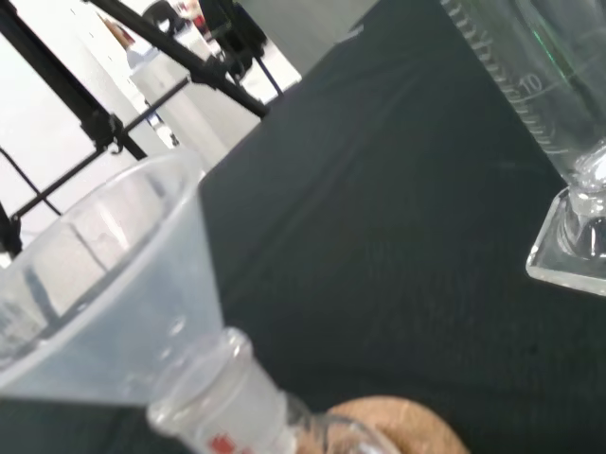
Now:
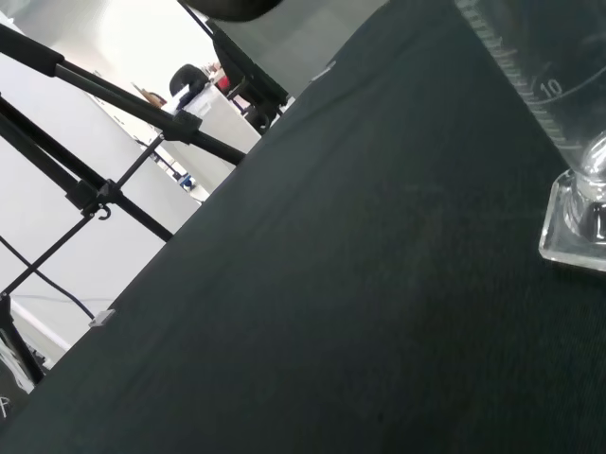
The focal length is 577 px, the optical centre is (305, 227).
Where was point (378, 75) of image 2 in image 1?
[428, 49]
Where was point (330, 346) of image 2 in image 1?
[451, 294]
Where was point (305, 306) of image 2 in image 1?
[408, 258]
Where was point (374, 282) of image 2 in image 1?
[486, 243]
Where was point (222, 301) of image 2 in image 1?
[297, 246]
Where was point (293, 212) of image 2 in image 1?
[360, 172]
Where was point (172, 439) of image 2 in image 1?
[284, 360]
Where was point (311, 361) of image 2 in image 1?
[433, 305]
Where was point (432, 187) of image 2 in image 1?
[530, 166]
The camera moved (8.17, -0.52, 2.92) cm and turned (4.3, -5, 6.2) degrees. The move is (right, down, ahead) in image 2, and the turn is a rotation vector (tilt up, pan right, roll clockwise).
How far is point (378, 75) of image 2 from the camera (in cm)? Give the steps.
Same point in image 1: (428, 49)
Lens distortion: small
Corrected for the turn = (428, 49) rotated by (-4.3, 5, -6.2) degrees = (461, 77)
Parallax in x = 461 - 378 = 83 px
Pixels from centre = 461 - 305 = 156 px
Depth = (focal length * move right - pixels from centre * move ahead) / parallax = (577 * 8.17 - 156 * 2.92) / 83 = (4714.09 - 455.52) / 83 = 4258.57 / 83 = 51.3 cm
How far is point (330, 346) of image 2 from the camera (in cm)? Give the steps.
Same point in image 1: (451, 294)
Lens distortion: small
Corrected for the turn = (451, 294) rotated by (-4.3, 5, -6.2) degrees = (517, 321)
Parallax in x = 517 - 330 = 187 px
Pixels from centre = 517 - 305 = 212 px
Depth = (focal length * move right - pixels from centre * move ahead) / parallax = (577 * 8.17 - 212 * 2.92) / 187 = (4714.09 - 619.04) / 187 = 4095.05 / 187 = 21.9 cm
